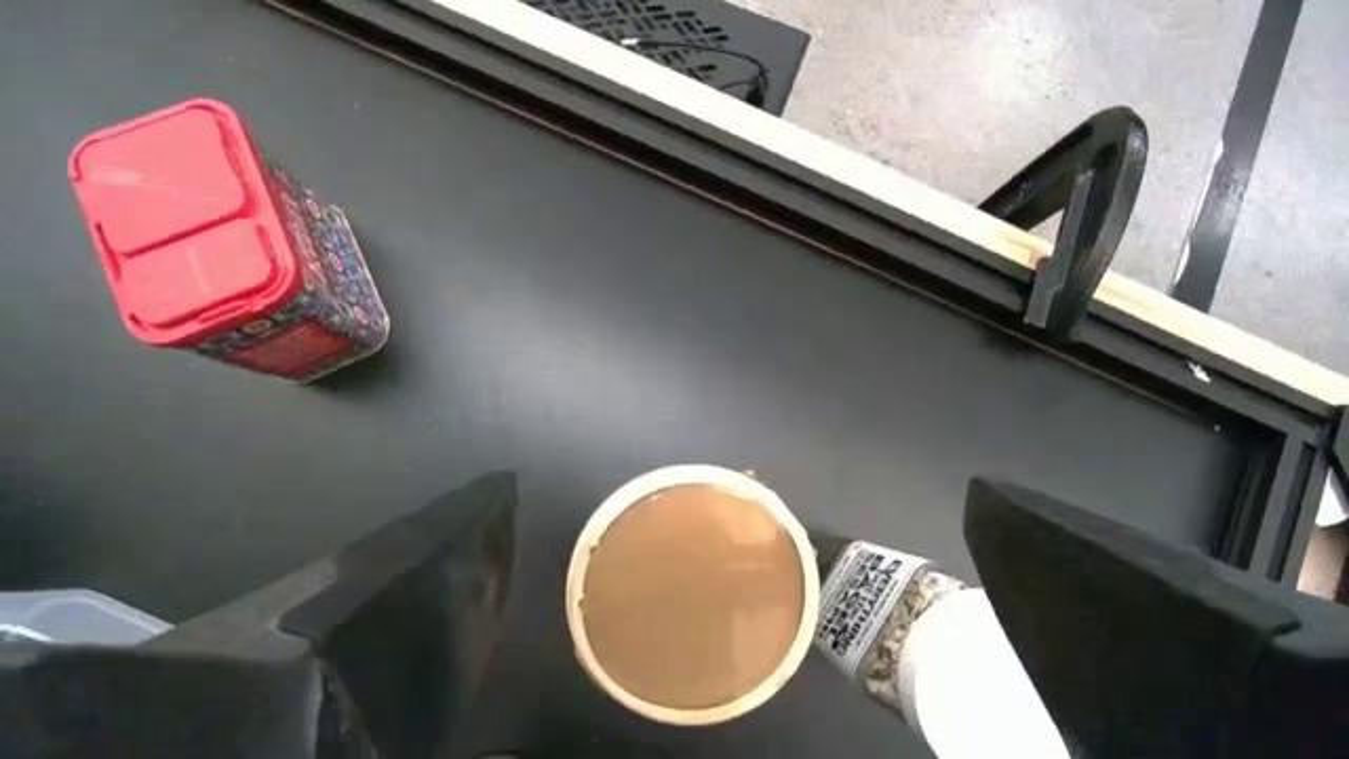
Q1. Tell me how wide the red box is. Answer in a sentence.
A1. The estimated width of the red box is 3.0 inches.

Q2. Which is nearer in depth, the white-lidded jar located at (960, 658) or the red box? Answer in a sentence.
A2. Between the white-lidded jar located at (960, 658) and the red box, the lens is nearest to the white-lidded jar.

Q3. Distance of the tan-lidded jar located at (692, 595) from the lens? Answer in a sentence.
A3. From the lens, the tan-lidded jar located at (692, 595) is about 6.1 inches away.

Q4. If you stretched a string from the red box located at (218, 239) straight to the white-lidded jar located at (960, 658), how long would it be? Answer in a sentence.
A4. The straight-line distance between the red box and the white-lidded jar located at (960, 658) is 8.8 inches.

